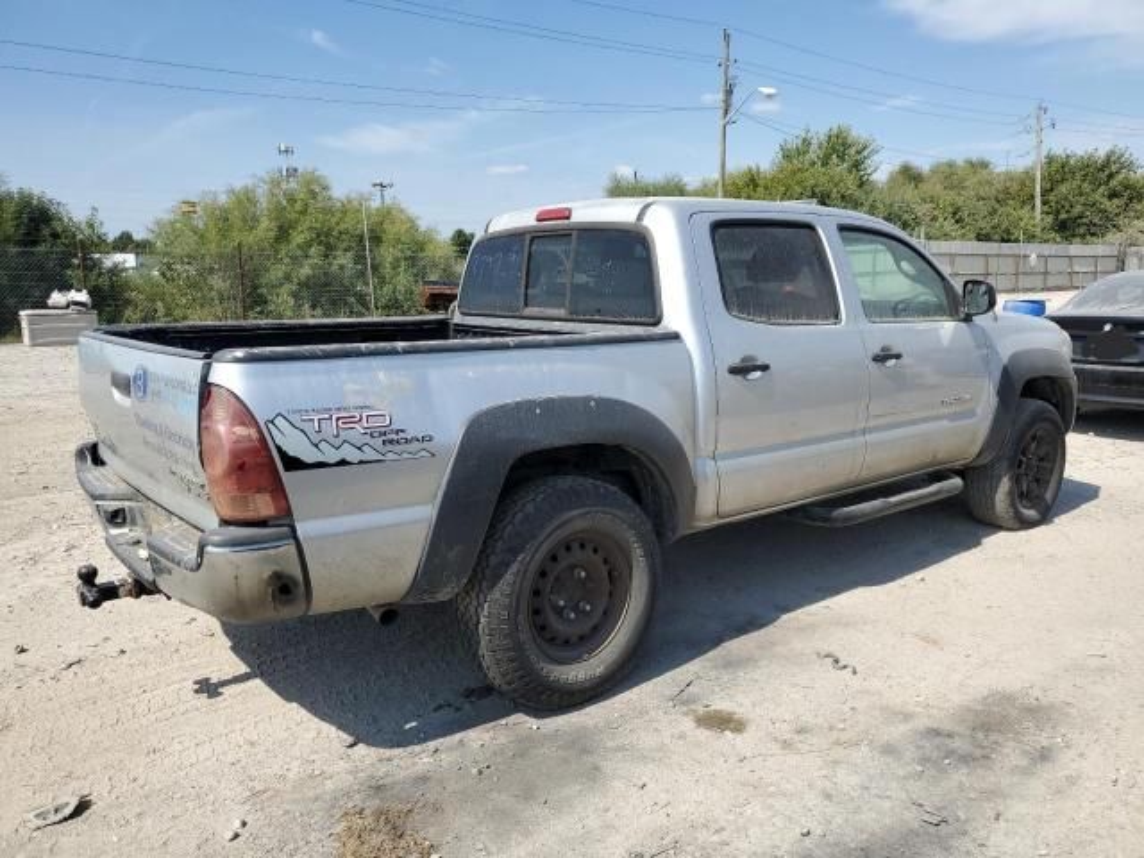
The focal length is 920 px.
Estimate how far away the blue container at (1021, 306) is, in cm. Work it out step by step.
Opposite edges: (1002, 307), (1046, 307)
Real size ≈ 40.5 cm
Size in the image = 1046 - 1002 = 44 px
Depth = focal length * real size / size in the image = 920 * 40.5 / 44 = 846.8 cm
